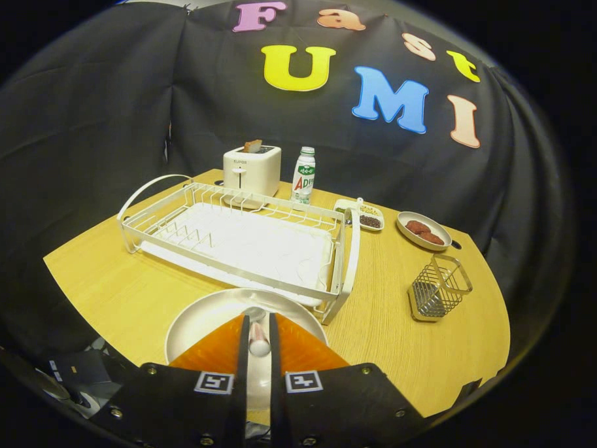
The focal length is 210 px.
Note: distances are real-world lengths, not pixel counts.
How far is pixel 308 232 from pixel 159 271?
32.2 centimetres

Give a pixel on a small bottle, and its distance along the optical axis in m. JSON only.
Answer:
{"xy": [303, 175], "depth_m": 0.545}

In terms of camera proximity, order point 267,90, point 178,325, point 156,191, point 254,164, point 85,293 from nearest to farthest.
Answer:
point 178,325 → point 85,293 → point 254,164 → point 267,90 → point 156,191

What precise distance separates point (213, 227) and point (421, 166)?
0.876 m

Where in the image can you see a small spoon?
[259,343]

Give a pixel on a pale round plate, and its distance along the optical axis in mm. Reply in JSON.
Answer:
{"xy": [201, 318], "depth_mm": 220}

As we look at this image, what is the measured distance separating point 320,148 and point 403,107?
457mm

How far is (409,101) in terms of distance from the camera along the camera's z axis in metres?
0.687

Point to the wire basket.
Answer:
[439,288]

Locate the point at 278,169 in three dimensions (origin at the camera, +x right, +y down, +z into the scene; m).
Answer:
(-0.056, -0.193, 0.636)

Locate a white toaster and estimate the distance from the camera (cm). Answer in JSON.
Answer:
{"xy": [252, 171], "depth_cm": 50.2}

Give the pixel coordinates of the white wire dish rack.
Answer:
[238,241]

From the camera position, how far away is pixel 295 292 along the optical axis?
0.257 metres

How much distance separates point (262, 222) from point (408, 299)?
14.38 inches

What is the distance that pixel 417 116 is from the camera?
713 mm

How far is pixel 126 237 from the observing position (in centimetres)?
34.0

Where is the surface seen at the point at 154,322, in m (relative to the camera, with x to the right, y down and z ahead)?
(-0.197, 0.160, 0.221)

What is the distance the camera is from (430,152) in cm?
76.8

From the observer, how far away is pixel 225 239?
0.413 metres

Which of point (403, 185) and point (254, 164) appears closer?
point (254, 164)

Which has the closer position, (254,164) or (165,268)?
(165,268)

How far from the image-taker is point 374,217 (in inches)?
24.60

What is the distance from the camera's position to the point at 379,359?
0.214 meters
